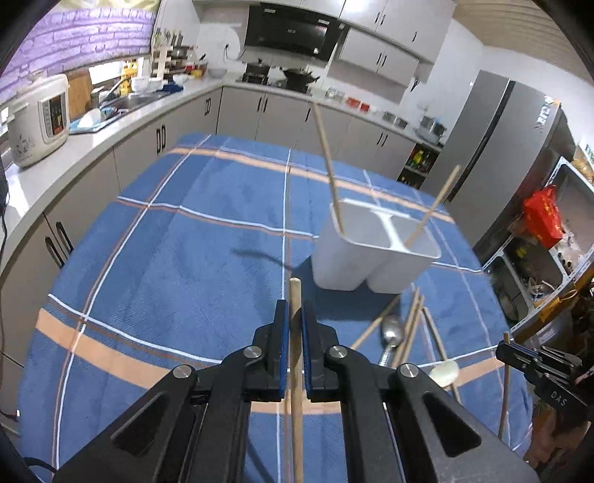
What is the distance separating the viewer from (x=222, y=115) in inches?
70.35

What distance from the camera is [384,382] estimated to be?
0.206ft

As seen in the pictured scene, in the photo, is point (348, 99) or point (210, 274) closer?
point (210, 274)

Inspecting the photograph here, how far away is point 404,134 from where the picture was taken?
75.47 inches

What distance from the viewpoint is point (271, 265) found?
29.5 cm

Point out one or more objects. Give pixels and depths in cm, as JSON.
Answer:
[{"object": "plain wooden chopstick", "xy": [296, 357], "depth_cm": 11.1}]

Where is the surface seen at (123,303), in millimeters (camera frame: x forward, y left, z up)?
(194, 190, -61)

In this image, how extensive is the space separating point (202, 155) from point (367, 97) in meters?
2.466

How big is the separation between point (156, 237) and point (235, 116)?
1989mm

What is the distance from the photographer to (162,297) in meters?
0.218

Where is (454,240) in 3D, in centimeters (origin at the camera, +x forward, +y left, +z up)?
(50.6, -42.6, 1.8)

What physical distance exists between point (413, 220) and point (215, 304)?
0.933ft

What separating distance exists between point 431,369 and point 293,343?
0.835ft

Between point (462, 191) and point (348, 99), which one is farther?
point (348, 99)

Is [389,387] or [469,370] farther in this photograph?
[469,370]

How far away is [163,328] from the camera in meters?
0.196

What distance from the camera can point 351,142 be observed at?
202.2 cm

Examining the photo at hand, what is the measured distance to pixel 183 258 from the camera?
261 millimetres
